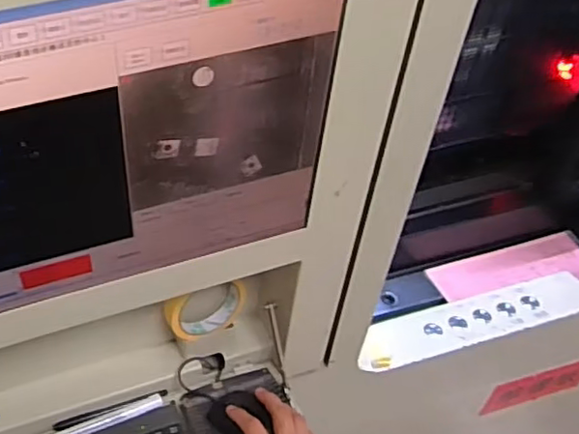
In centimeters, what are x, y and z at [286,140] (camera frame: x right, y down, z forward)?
(-0.5, -6.1, 51.1)

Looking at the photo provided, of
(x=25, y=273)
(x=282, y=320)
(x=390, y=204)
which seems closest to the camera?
(x=25, y=273)

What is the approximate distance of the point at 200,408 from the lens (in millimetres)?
700

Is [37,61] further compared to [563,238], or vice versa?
[563,238]

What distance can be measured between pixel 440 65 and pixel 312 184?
13.4cm

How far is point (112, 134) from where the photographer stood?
1.404ft

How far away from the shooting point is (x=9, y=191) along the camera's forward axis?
1.347 feet

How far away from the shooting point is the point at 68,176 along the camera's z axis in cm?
42.6

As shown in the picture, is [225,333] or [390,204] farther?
[225,333]

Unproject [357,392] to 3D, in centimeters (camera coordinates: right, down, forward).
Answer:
(18.7, 51.0, 183.5)

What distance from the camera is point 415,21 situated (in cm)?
49.3

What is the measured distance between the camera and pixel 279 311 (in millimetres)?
718

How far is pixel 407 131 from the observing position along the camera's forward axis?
1.856 feet

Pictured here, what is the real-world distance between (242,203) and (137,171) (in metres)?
0.108

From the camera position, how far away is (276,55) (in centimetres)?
45.5

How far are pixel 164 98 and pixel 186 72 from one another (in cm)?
2.3

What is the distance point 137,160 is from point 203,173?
5.8 centimetres

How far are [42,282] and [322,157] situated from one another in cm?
25.8

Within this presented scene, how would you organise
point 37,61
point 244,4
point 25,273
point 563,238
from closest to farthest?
point 37,61 → point 244,4 → point 25,273 → point 563,238

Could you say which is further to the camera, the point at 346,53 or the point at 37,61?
the point at 346,53

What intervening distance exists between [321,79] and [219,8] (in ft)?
0.357

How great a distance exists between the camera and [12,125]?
0.382 meters

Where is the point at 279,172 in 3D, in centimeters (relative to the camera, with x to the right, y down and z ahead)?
(-1.0, -3.7, 52.8)
